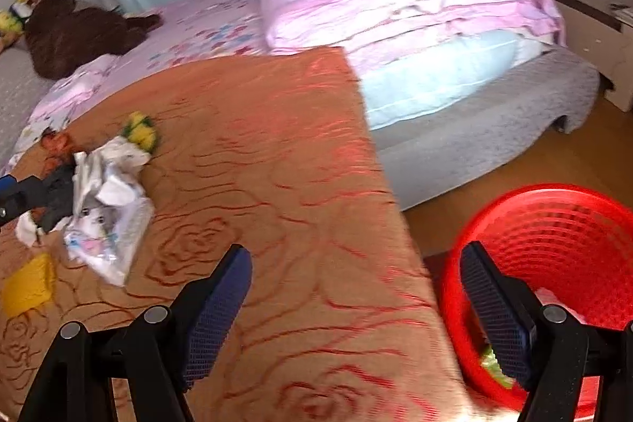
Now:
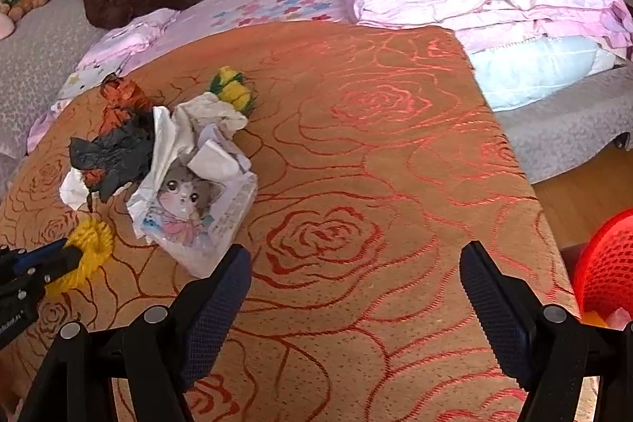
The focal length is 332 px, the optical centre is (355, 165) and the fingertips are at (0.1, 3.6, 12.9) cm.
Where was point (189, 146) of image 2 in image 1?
[98, 181]
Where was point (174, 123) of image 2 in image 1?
[87, 164]
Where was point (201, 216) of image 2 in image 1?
[107, 233]
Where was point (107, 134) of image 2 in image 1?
[44, 179]
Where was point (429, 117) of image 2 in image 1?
[295, 132]
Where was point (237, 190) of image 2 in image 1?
[135, 212]
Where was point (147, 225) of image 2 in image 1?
[72, 245]
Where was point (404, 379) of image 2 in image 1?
[254, 353]
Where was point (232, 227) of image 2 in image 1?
[133, 242]
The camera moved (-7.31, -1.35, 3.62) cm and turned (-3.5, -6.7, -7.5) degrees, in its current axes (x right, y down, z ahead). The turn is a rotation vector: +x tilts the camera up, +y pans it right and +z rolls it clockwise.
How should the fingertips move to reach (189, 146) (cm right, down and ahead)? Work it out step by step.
Same point in image 1: (98, 181)
Lens distortion: too large to triangulate
Depth ≈ 18.3 cm
Right of the camera ≈ -10.1 cm
Down from the camera ≈ -1.1 cm
From the fingertips = (right, down, depth) - fingertips = (-10.1, -1.1, 18.3) - (0.1, 3.6, 12.9) = (-10.2, -4.7, 5.4) cm
Between the fingers? no
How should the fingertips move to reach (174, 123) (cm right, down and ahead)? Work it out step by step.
Same point in image 1: (87, 164)
Lens distortion: too large to triangulate
Depth ≈ 18.8 cm
Right of the camera ≈ -11.6 cm
Down from the camera ≈ -2.6 cm
From the fingertips = (right, down, depth) - fingertips = (-11.6, -2.6, 18.8) - (0.1, 3.6, 12.9) = (-11.7, -6.2, 5.9) cm
Between the fingers? no
